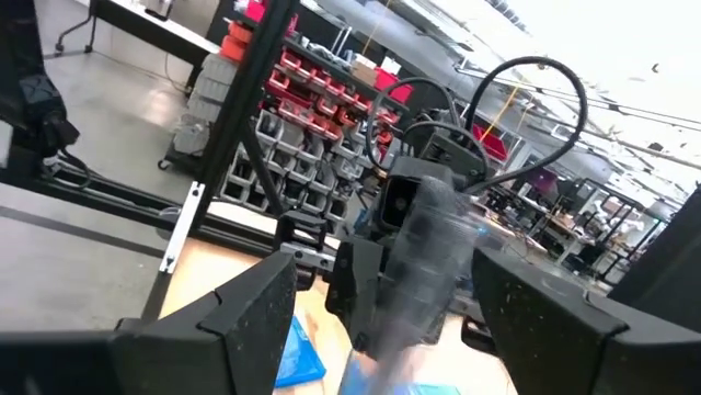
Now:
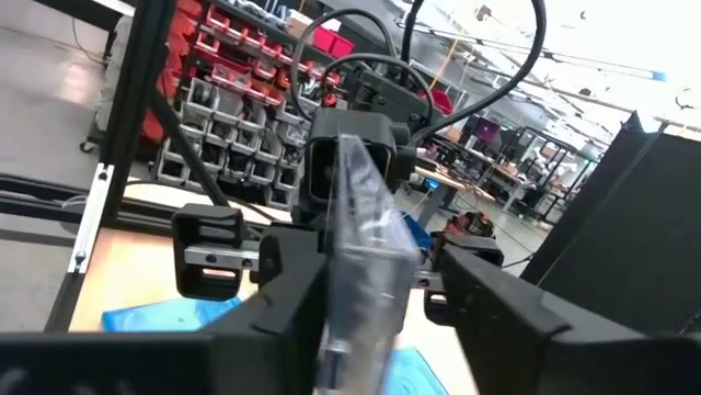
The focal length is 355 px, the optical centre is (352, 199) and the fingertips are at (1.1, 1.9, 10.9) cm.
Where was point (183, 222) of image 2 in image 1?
[286, 222]
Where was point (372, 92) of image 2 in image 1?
[440, 150]
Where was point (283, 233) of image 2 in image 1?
[358, 242]
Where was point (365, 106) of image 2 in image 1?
[433, 160]
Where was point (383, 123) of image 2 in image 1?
[447, 173]
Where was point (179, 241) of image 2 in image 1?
[279, 237]
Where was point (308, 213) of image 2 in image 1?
[376, 233]
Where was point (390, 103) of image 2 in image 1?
[454, 160]
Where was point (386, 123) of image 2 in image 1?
[449, 173]
